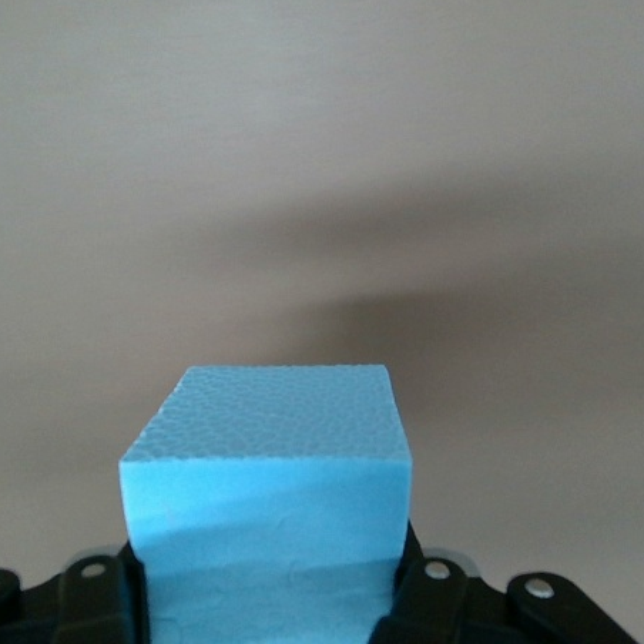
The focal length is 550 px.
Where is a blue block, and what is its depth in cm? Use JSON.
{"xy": [265, 479], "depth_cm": 12.1}
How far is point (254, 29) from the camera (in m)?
0.267
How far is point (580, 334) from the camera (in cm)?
31.9
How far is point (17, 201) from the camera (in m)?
0.293
